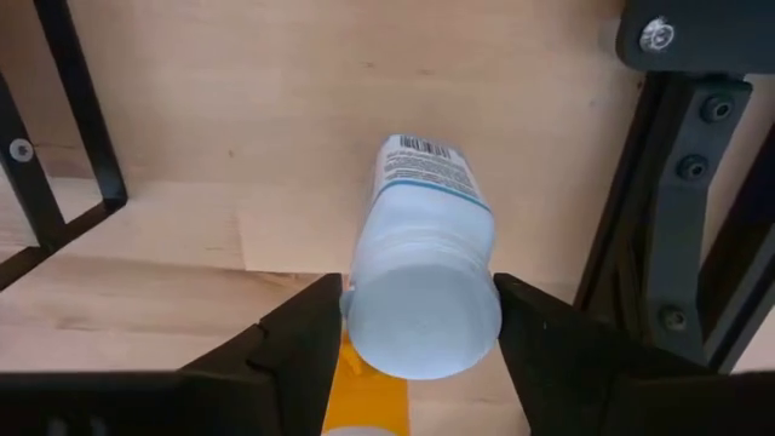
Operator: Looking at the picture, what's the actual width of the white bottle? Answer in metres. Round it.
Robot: 0.04 m
